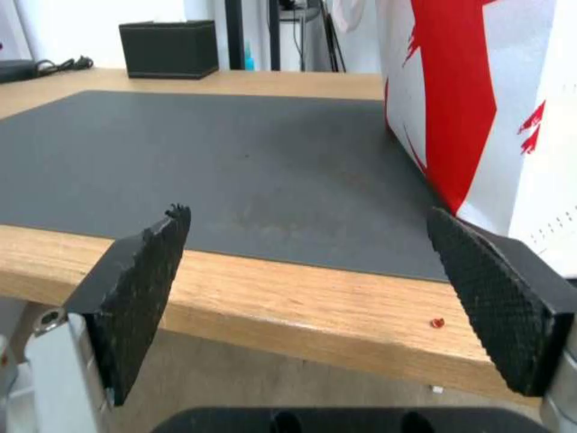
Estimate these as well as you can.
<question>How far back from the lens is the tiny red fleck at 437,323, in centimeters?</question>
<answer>about 20.5 centimeters</answer>
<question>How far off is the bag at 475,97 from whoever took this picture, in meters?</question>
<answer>about 0.208 meters</answer>
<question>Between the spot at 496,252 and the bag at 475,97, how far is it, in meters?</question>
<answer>about 0.152 meters</answer>
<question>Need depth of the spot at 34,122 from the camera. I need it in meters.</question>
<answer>about 0.520 meters</answer>
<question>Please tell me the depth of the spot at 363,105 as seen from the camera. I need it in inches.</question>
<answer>about 21.3 inches</answer>
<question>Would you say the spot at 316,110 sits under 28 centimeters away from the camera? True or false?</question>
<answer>false</answer>
